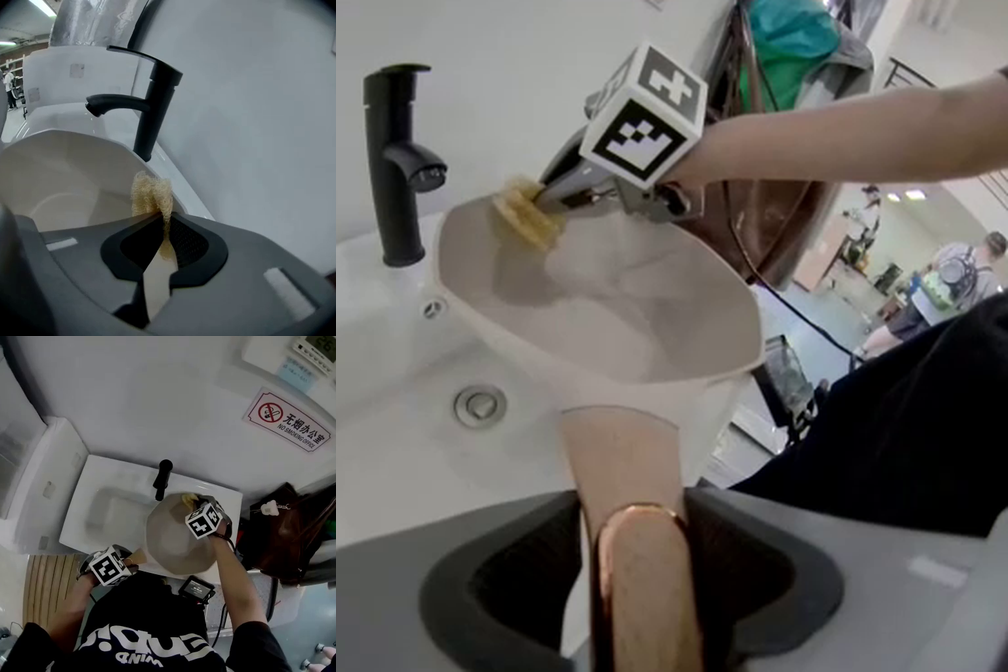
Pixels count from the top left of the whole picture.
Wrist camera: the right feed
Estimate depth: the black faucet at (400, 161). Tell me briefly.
Around 11.8 cm.

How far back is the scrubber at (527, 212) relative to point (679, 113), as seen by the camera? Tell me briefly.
Close to 9.5 cm.

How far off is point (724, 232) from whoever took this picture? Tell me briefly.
Close to 52.7 cm.

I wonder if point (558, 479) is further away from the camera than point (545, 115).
No

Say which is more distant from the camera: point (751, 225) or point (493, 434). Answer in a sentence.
Point (751, 225) is deeper.

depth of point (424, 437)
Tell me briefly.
Roughly 21.0 cm from the viewpoint.

